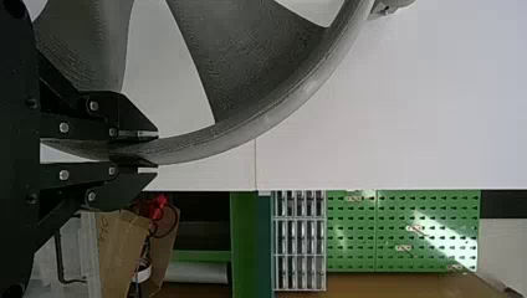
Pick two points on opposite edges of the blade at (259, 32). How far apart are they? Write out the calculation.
Actual size: about 6.8 cm
Opposite edges: (194, 60), (299, 16)
Size in pixels = sqrt((299 - 194)^2 + (60 - 16)^2) = 114 px
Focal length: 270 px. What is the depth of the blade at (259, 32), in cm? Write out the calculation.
Distance = focal length * actual size / size in pixels = 270 * 6.8 / 114 = 16.1 cm
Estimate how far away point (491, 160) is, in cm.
42.1
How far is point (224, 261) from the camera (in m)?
1.22
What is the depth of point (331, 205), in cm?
129.8
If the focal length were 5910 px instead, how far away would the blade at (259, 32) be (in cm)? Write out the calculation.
Distance = focal length * actual size / size in pixels = 5910 * 6.8 / 114 = 352.5 cm
